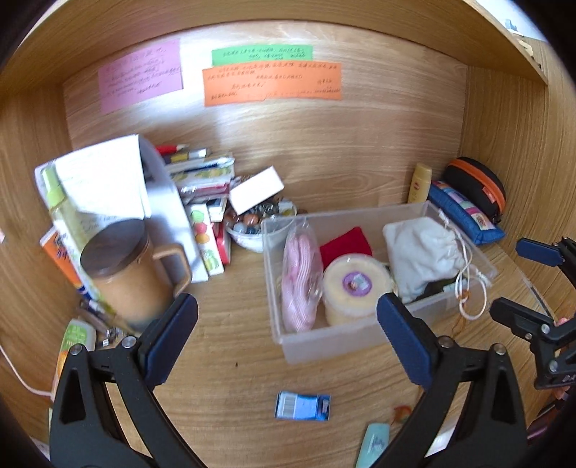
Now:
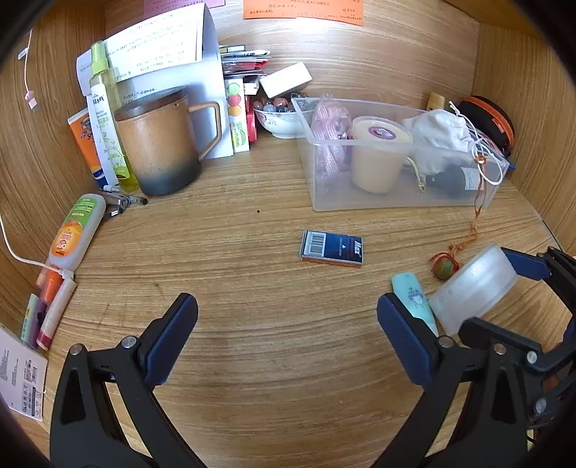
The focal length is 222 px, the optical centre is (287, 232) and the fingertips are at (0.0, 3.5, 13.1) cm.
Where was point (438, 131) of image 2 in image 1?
[423, 252]
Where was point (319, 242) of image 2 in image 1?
[290, 405]
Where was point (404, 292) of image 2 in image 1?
[369, 440]
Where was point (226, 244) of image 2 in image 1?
[212, 400]
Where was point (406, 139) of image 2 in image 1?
[384, 288]
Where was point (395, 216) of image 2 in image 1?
[367, 356]
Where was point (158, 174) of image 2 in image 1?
[137, 320]
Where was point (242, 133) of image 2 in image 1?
[214, 258]
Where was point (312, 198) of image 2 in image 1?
[285, 355]
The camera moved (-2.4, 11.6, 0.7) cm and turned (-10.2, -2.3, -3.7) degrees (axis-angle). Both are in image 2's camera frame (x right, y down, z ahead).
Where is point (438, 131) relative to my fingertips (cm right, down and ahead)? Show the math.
Match in image 1: (423, 252)
Lens distortion: too large to triangulate
Depth by eye ≈ 19.9 cm
Right of the camera ≈ 18.1 cm
Down from the camera ≈ -12.2 cm
From the fingertips = (right, down, depth) − fingertips = (18.1, -12.2, 19.9) − (0.0, 3.5, 13.1) = (18.1, -15.7, 6.8) cm
Between the fingers? no
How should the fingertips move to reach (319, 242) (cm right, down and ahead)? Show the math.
Match in image 1: (290, 405)
Lens distortion: too large to triangulate
Depth by eye ≈ 17.1 cm
Right of the camera = (x − centre x) × depth / focal length = (319 − 287) × 17.1 / 222 = 2.5 cm
Down from the camera = (y − centre y) × depth / focal length = (242 − 232) × 17.1 / 222 = 0.8 cm
From the fingertips = (right, down, depth) − fingertips = (2.5, 0.8, 17.1) − (0.0, 3.5, 13.1) = (2.5, -2.7, 4.0) cm
Between the fingers? no
